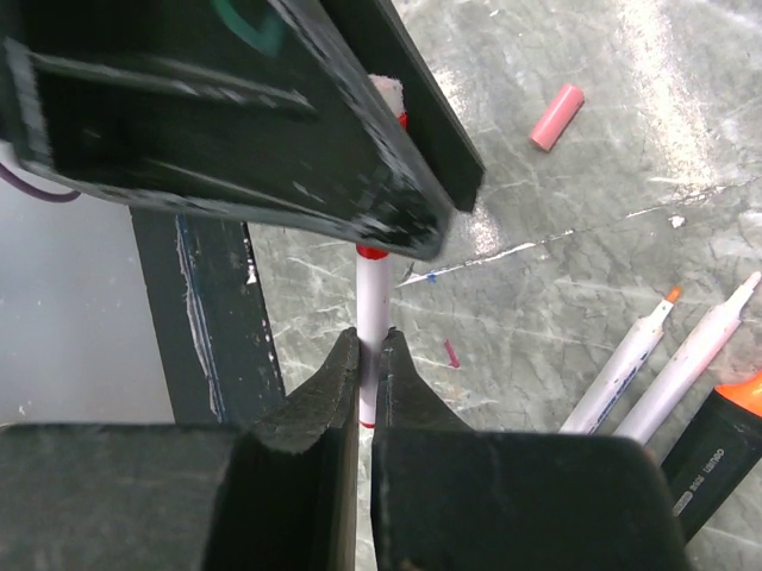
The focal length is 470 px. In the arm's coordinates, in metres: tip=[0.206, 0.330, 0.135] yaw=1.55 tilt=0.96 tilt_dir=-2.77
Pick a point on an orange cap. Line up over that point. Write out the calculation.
Orange cap: at (744, 393)
Where the gripper would land: (487, 313)
Gap right in the picture ≈ 0.114 m
Gap up in the picture ≈ -0.028 m
Picture right, in the arm's axes = (cos(yaw), sin(yaw)) = (cos(1.55), sin(1.55)) = (0.021, 1.000)
Picture up, in the arm's axes = (-sin(yaw), cos(yaw)) = (-1.000, 0.021)
Move = gap right · picture right + gap up · picture up = 0.114 · (0.021, 1.000) + (-0.028) · (-1.000, 0.021) = (0.030, 0.113) m
Goal = tip + move = (0.206, 0.330) + (0.030, 0.113) = (0.236, 0.443) m
Length of the move = √(0.030² + 0.113²) = 0.117 m
Lined up before the move (within 0.02 m)? 0.117 ≥ 0.02, so no
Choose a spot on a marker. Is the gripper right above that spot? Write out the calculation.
Marker: at (610, 386)
Where the gripper would land: (487, 313)
Gap right in the picture ≈ 0.063 m
Gap up in the picture ≈ -0.031 m
Picture right, in the arm's axes = (cos(yaw), sin(yaw)) = (cos(1.55), sin(1.55)) = (0.021, 1.000)
Picture up, in the arm's axes = (-sin(yaw), cos(yaw)) = (-1.000, 0.021)
Move = gap right · picture right + gap up · picture up = 0.063 · (0.021, 1.000) + (-0.031) · (-1.000, 0.021) = (0.032, 0.062) m
Goal = tip + move = (0.206, 0.330) + (0.032, 0.062) = (0.238, 0.392) m
Length of the move = √(0.032² + 0.062²) = 0.070 m
Lined up (within 0.02 m)? 0.070 ≥ 0.02, so no
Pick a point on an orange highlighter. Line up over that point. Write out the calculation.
Orange highlighter: at (718, 449)
Where the gripper would land: (487, 313)
Gap right in the picture ≈ 0.105 m
Gap up in the picture ≈ -0.052 m
Picture right, in the arm's axes = (cos(yaw), sin(yaw)) = (cos(1.55), sin(1.55)) = (0.021, 1.000)
Picture up, in the arm's axes = (-sin(yaw), cos(yaw)) = (-1.000, 0.021)
Move = gap right · picture right + gap up · picture up = 0.105 · (0.021, 1.000) + (-0.052) · (-1.000, 0.021) = (0.054, 0.104) m
Goal = tip + move = (0.206, 0.330) + (0.054, 0.104) = (0.260, 0.434) m
Length of the move = √(0.054² + 0.104²) = 0.117 m
Lined up before the move (within 0.02 m)? 0.117 ≥ 0.02, so no
